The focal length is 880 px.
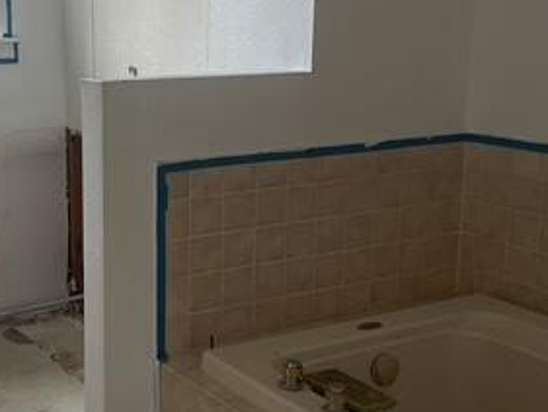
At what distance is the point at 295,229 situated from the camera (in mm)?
2164

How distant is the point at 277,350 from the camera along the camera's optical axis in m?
2.01

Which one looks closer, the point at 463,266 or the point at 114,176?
the point at 114,176

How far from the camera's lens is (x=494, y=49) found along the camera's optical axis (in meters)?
2.38

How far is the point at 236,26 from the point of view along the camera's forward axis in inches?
91.2

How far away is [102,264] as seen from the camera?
1.93m

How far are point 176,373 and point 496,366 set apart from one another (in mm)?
802

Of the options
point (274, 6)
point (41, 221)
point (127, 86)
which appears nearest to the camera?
point (127, 86)

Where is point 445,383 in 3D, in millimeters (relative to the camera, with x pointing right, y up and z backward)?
(417, -438, -2253)

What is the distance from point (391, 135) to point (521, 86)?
350 mm

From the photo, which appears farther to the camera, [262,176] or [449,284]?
[449,284]

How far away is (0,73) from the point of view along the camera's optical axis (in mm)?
3155

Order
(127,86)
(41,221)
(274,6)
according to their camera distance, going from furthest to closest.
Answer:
(41,221)
(274,6)
(127,86)

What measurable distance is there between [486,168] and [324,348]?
727 millimetres

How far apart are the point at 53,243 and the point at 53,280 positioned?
6.1 inches

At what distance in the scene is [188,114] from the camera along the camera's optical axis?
1.96 m

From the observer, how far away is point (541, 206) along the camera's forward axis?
2307 millimetres

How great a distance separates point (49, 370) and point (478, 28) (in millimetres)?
1716

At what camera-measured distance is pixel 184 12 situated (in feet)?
8.39

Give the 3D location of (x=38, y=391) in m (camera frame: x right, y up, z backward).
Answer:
(-0.75, -0.59, -2.73)

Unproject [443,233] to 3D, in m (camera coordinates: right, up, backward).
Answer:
(0.46, -0.07, -2.48)

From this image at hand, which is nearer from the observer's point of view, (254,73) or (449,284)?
(254,73)

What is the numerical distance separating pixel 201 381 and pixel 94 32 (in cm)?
160
